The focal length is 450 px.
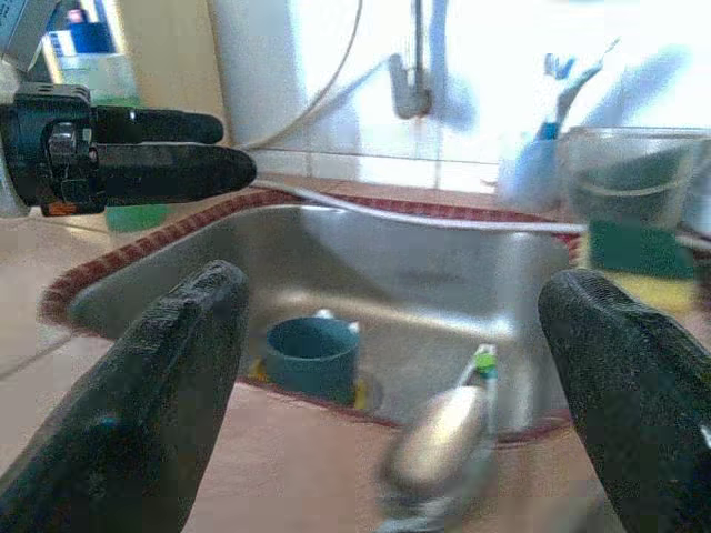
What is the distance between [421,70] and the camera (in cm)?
50.6

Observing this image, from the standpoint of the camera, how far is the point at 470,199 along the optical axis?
1.750 ft

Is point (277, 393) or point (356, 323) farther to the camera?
point (356, 323)

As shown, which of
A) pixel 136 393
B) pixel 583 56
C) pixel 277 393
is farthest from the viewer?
pixel 583 56

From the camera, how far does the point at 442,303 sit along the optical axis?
1.779ft

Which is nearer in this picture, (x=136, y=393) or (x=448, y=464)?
(x=136, y=393)

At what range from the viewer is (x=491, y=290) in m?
0.51

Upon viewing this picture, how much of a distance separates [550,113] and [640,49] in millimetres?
114

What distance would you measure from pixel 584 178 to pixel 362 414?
1.038 ft

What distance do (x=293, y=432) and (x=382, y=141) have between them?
44.2 cm

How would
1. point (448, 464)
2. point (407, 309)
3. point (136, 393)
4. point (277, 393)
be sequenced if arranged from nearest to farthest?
point (136, 393) < point (448, 464) < point (277, 393) < point (407, 309)

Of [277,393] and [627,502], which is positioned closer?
[627,502]

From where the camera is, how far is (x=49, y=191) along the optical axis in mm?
194

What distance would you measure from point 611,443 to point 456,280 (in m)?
0.45

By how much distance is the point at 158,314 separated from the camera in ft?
0.24

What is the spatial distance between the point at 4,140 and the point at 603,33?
50.4 cm

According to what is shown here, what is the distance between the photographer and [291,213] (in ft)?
1.87

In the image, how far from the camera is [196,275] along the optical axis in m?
0.09

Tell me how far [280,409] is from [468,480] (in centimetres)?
10.1

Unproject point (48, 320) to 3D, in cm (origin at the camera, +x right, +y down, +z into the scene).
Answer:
(-22.0, 4.0, 32.1)

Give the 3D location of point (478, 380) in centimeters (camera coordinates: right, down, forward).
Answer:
(12.8, 12.0, 46.4)

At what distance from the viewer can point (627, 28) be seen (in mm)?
436

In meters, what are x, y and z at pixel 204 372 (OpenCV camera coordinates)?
(-0.025, 0.018, 0.074)
